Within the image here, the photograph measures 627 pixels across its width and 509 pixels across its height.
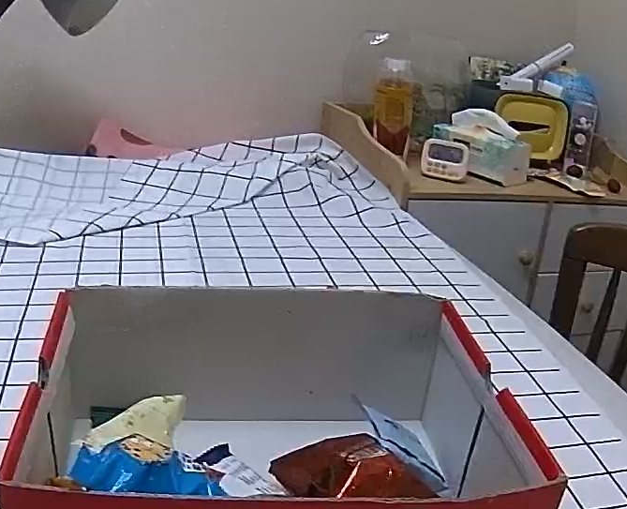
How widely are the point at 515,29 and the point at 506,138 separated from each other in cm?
39.0

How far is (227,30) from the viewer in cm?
123.6

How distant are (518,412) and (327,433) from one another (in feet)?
0.59

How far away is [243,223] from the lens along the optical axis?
95.8 centimetres

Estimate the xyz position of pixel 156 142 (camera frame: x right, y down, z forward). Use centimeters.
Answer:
(-28.3, -21.0, 126.7)

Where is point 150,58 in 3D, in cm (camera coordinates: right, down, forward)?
(-28.2, -35.9, 120.9)

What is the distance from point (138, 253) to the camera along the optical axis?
2.720 ft

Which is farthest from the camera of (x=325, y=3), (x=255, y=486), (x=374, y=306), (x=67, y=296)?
(x=325, y=3)

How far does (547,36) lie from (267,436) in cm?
126.7

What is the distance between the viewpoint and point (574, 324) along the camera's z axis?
4.068ft

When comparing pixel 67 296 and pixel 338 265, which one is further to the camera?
pixel 338 265

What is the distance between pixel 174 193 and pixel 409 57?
1.823 feet

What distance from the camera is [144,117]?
124.5cm

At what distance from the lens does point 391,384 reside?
0.54 meters

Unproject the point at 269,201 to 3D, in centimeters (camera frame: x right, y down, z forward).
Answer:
(-6.5, -8.0, 104.8)

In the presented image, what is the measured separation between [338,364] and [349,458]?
12.0 centimetres

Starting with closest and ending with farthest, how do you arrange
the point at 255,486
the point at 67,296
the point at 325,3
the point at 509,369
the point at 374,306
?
1. the point at 255,486
2. the point at 67,296
3. the point at 374,306
4. the point at 509,369
5. the point at 325,3

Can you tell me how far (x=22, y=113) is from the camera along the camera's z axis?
45.73 inches

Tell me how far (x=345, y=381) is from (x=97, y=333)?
19.0cm

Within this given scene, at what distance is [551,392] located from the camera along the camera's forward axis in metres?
0.62

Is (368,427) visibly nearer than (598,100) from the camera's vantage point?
Yes

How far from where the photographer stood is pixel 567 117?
1343 mm

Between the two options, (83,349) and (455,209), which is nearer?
(83,349)
